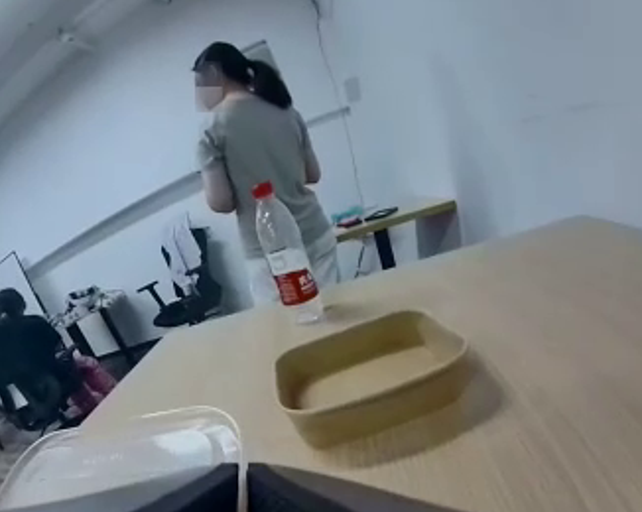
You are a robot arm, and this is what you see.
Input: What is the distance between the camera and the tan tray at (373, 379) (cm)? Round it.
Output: around 29 centimeters
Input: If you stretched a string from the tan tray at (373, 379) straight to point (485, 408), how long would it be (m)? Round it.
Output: around 0.11 meters
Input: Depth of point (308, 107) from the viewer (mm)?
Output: around 2345 millimeters
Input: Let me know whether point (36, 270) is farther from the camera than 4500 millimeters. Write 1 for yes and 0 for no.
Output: 0
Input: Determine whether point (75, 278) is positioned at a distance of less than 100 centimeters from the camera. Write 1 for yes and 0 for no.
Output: 0
